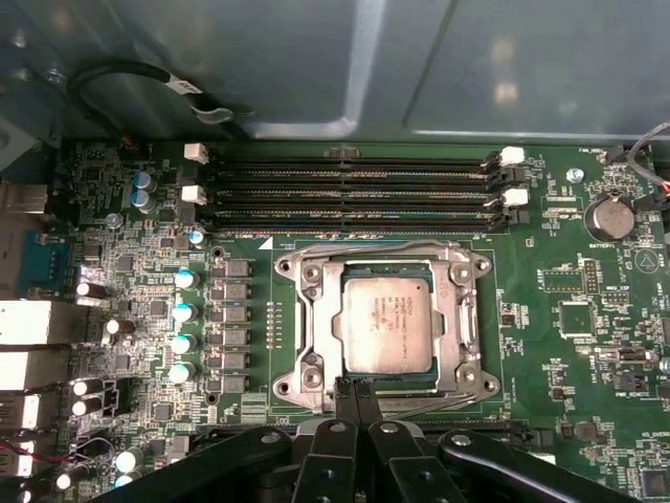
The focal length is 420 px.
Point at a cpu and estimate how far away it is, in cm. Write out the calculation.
Location: (387, 326)
Opposite edges: (385, 278), (385, 373)
Apparent size = 373 - 278 = 95 px
Real size: about 4.3 cm
Distance = focal length * real size / apparent size = 420 * 4.3 / 95 = 19.0 cm
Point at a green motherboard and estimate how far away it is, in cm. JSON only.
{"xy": [565, 357], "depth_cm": 19.6}
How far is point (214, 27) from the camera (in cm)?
14.0
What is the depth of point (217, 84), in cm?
17.1
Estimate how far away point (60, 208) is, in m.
0.185
